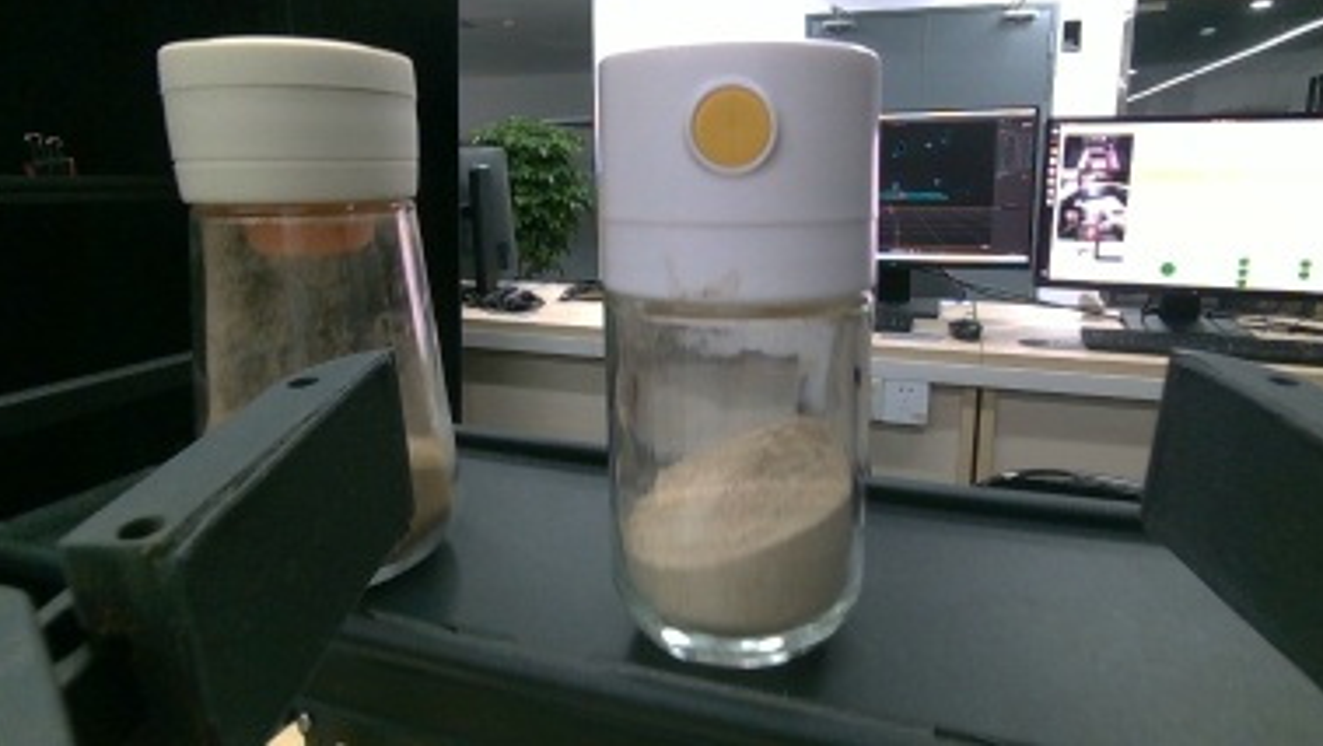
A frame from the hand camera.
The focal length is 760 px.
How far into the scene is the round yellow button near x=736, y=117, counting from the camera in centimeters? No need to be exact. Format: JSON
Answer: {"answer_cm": 15}
